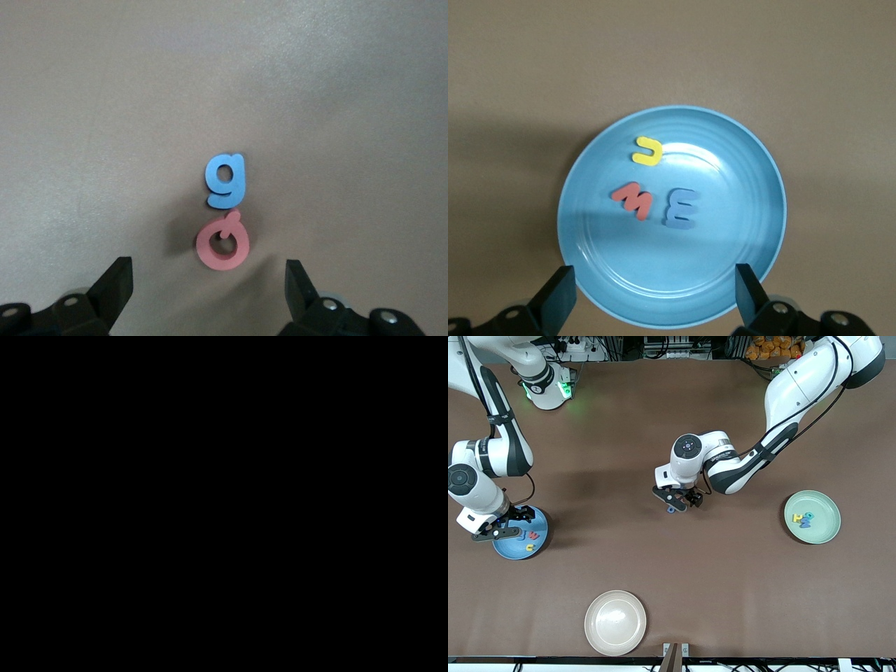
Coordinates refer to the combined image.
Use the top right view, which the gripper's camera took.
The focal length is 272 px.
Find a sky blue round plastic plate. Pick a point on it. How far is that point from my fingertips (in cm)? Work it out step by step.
Where the fingertips would meet: pixel (655, 267), depth ≈ 16.4 cm
Sky blue round plastic plate: pixel (742, 182), depth ≈ 25.2 cm
Ahead = object depth − fingertip depth = 25.2 − 16.4 = 8.8 cm
Right of the fingertips ≈ 7.5 cm
Down from the fingertips ≈ -4.7 cm
Total distance = √(ahead² + right² + down²) = √(8.8² + 7.5² + (-4.7)²) = 12.5 cm
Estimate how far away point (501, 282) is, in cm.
23.6
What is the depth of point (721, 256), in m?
0.26
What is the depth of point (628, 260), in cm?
24.6
